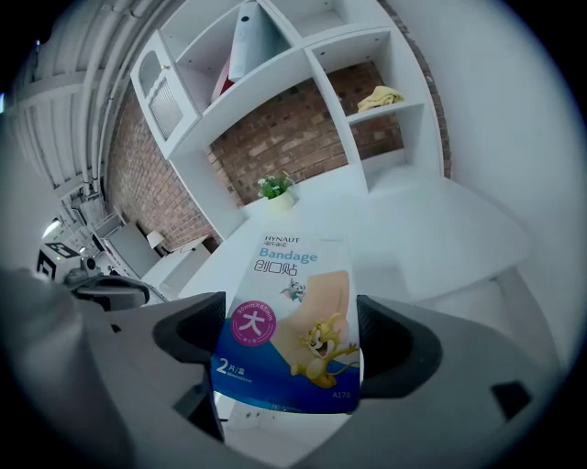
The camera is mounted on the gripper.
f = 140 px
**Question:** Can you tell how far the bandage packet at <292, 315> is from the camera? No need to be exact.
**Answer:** 0.09 metres

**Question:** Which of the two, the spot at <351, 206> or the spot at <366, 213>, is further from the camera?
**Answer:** the spot at <351, 206>

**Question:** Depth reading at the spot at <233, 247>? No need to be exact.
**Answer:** 0.59 metres

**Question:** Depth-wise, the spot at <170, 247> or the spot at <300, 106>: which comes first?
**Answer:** the spot at <300, 106>

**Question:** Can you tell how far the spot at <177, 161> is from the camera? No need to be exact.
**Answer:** 0.52 metres

